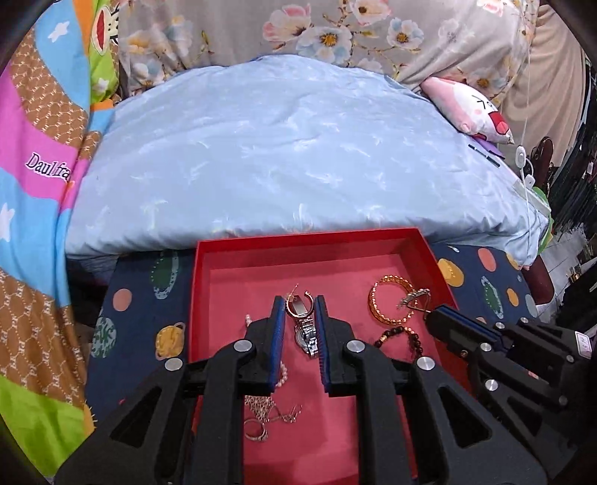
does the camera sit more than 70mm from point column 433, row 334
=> Yes
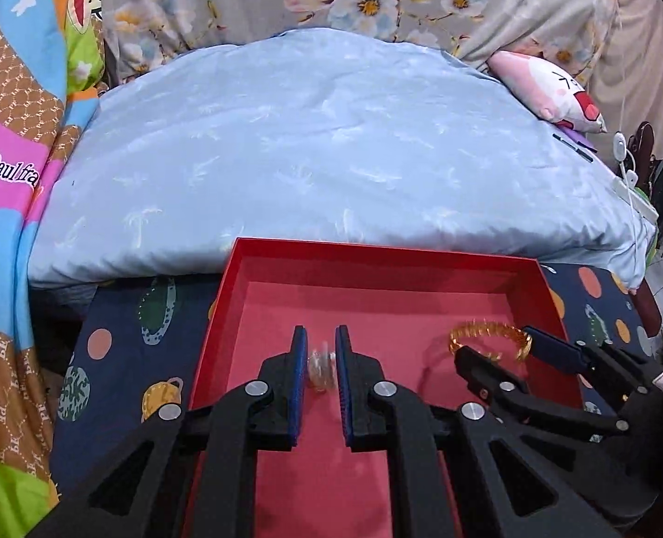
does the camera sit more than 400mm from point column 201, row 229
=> No
